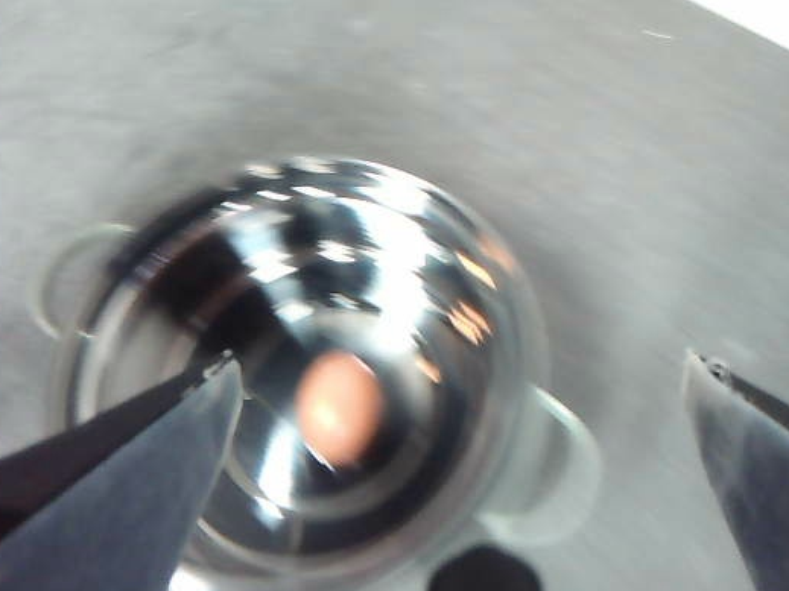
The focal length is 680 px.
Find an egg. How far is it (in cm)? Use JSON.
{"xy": [339, 392], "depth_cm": 43.9}
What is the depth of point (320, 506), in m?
0.40
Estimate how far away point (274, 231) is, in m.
0.39
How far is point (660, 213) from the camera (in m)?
0.53
